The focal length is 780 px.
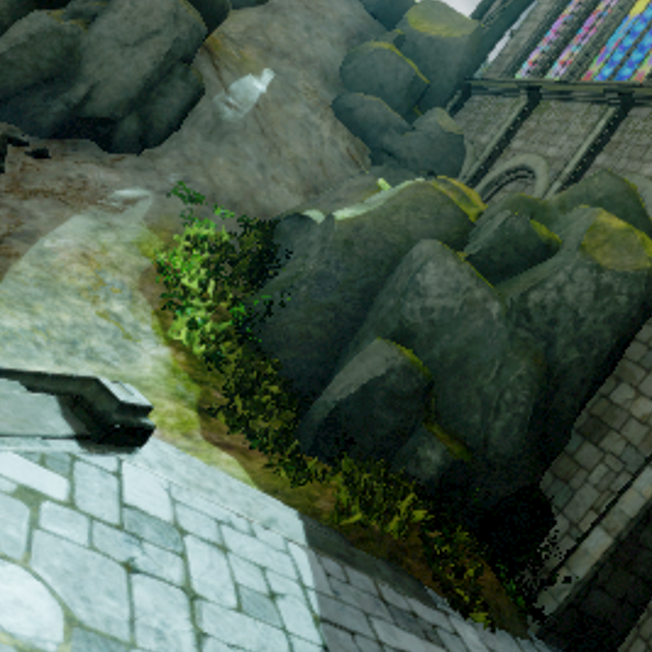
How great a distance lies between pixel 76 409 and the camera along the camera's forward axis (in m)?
8.15

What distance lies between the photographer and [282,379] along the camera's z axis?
14429 mm

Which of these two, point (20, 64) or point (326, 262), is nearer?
point (326, 262)

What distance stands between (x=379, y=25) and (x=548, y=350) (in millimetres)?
20319

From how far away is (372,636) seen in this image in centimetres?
791

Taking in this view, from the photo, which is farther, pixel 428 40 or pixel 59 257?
pixel 428 40

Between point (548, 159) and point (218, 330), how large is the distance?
1139cm

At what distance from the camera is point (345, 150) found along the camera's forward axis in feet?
76.3

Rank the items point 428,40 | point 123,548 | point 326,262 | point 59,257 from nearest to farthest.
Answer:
point 123,548, point 59,257, point 326,262, point 428,40

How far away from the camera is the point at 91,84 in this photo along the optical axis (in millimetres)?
17337

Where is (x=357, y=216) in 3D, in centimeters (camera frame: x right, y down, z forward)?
(71, -227, 1588)

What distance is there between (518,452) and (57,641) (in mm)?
8357

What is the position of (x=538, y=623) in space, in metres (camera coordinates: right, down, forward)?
(3.10, 4.25, 11.28)

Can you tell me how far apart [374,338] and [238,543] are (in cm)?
622

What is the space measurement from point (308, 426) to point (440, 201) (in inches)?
237

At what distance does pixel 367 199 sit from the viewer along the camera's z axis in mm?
16713

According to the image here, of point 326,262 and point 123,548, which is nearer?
point 123,548

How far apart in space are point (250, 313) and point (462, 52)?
57.3 feet

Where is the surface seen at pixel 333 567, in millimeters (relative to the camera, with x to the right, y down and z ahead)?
(159, 2569, 8875)

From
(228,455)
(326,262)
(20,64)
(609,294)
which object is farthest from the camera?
(20,64)

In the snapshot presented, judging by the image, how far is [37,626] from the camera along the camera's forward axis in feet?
17.1

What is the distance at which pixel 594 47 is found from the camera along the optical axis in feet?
75.6

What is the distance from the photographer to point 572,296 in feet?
40.9
